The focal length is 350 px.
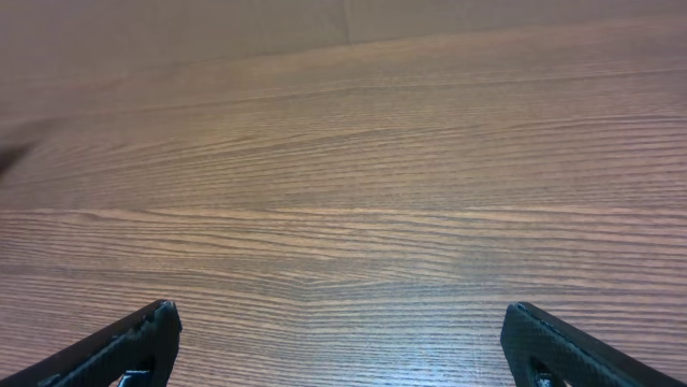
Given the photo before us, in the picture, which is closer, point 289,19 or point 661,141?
point 661,141

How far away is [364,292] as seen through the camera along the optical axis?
0.832ft

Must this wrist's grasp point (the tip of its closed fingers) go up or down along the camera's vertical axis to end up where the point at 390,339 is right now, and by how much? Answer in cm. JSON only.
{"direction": "down", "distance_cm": 6.1}

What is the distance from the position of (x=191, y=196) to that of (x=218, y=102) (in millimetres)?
200

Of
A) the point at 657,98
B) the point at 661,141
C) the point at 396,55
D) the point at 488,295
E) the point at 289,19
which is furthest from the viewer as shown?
the point at 289,19

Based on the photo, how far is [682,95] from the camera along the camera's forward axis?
35.0cm

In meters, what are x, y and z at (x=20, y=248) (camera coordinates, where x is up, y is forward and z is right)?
(-0.058, 0.353, -0.326)

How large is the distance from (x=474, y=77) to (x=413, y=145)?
0.154 m

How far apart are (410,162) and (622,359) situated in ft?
0.954

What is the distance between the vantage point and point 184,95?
1.818 ft

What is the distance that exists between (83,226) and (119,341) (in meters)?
0.367

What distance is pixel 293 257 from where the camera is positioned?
28.7cm

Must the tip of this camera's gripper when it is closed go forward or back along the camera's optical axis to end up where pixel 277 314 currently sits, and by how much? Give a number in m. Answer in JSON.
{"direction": "forward", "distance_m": 0.158}

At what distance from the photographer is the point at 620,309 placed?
21.5 centimetres

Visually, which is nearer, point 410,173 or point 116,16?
point 410,173

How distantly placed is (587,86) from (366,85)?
0.258 meters

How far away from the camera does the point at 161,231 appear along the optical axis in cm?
33.6

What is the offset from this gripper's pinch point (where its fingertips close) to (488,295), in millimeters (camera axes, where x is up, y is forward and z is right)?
(-35, 142, 102)

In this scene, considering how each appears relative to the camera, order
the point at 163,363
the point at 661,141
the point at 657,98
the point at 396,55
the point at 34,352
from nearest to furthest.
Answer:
the point at 163,363
the point at 34,352
the point at 661,141
the point at 657,98
the point at 396,55

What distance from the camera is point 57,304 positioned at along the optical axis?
29.3cm

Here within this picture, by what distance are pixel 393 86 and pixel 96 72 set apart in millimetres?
620

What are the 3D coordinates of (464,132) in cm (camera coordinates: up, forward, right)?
(6.2, 36.5, 13.0)

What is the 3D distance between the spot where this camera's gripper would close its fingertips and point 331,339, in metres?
0.152

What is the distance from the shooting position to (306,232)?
30.4cm

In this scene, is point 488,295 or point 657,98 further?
point 657,98

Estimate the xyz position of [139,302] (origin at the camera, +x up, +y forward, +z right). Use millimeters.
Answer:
(-90, 280, -163)

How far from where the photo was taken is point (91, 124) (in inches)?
21.00
